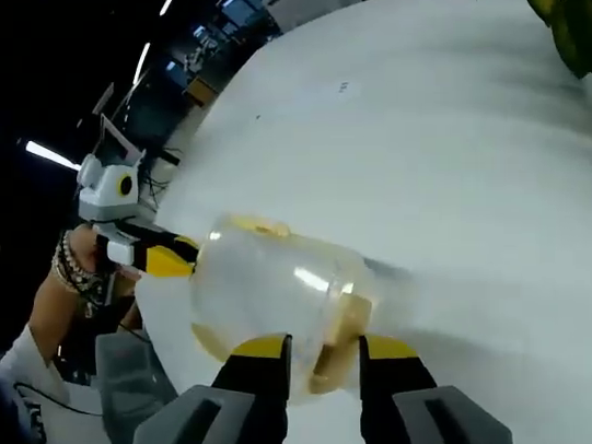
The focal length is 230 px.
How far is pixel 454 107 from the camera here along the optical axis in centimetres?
18.6

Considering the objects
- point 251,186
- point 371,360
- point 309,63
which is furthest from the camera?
point 309,63

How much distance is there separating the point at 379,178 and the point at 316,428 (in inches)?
10.05

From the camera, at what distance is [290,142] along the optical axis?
1.121 ft

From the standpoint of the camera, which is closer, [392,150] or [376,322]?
[376,322]

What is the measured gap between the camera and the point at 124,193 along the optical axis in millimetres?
216

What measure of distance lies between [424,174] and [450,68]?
183mm

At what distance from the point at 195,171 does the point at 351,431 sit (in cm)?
66.0

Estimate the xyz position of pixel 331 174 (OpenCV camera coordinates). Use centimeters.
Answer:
(4.0, -5.5, 26.1)

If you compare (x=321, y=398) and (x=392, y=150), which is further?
(x=392, y=150)

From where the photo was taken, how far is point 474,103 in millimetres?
171

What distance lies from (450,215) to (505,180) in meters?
0.063

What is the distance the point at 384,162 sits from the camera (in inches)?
8.68

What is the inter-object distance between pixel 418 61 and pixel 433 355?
0.365 metres

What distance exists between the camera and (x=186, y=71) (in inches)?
160.77

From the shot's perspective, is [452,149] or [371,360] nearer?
[371,360]

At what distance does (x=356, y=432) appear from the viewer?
13.1cm

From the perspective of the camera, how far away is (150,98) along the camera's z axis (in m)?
4.044

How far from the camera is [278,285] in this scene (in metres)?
0.173

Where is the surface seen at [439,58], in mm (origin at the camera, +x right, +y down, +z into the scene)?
(195, -241, 221)

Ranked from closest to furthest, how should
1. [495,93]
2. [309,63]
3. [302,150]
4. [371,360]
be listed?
[371,360] → [495,93] → [302,150] → [309,63]

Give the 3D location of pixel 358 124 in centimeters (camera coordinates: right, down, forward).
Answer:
(7.6, -12.4, 26.6)

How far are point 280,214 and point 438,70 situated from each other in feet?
0.957
